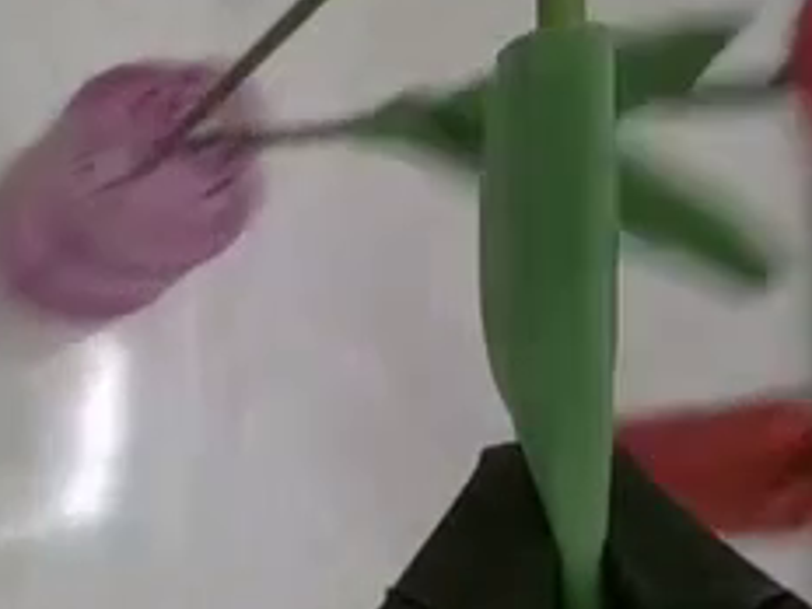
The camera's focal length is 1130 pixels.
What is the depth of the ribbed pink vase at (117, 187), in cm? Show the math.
True size ≈ 6.0 cm
Endpoints: (62, 113), (181, 274)
Size in pixels = √((181 − 62)² + (274 − 113)²) = 200 px
Depth = focal length × true size ÷ size in pixels = 1130 × 6.0 ÷ 200 = 33.9 cm
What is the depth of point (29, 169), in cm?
33.8
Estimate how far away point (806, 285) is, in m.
0.587
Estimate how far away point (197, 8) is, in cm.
43.5
